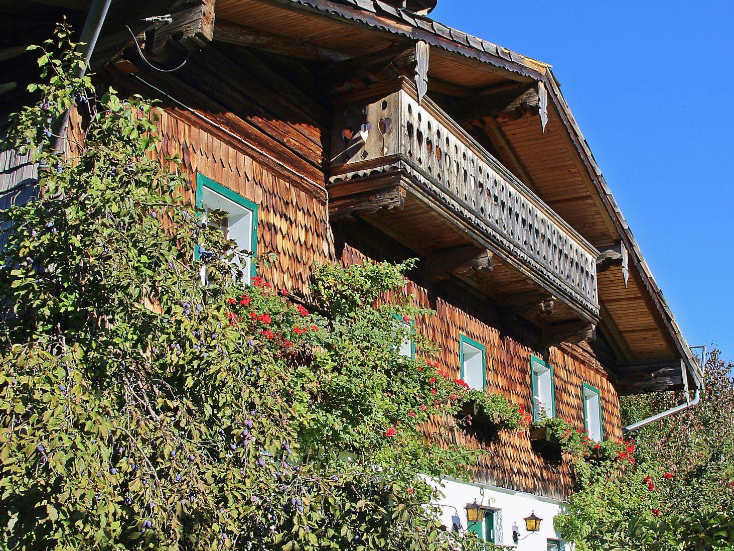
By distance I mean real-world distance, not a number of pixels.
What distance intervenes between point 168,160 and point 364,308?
382 centimetres

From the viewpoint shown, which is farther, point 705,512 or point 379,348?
point 379,348

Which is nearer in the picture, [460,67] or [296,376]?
[296,376]

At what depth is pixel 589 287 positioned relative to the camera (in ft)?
49.4

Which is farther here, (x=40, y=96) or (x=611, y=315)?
(x=611, y=315)

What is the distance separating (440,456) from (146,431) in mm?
4716

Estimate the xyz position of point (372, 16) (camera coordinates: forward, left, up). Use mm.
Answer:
(9507, -48, 2479)

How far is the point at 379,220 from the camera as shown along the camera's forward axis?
36.1 feet

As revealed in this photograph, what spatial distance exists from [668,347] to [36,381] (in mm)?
16113

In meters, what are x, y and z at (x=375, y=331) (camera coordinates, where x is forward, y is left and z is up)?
(9.00, -0.07, -0.50)

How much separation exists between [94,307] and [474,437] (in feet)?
25.9

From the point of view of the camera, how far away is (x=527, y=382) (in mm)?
14688

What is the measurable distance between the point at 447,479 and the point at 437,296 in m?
2.28

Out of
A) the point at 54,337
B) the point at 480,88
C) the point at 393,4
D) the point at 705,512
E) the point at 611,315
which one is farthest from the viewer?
the point at 393,4

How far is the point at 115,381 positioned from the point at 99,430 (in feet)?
2.50

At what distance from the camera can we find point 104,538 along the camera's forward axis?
4166mm

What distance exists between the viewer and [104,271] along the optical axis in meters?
5.12

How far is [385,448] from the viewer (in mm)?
8243

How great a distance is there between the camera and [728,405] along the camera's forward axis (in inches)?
1095

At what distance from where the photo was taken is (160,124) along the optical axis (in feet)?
27.1

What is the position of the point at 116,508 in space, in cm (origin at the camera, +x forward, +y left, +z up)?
(419, 104, -97)

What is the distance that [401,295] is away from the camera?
10407 mm

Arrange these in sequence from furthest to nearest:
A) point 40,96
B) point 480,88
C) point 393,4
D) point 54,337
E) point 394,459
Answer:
point 393,4, point 480,88, point 394,459, point 40,96, point 54,337
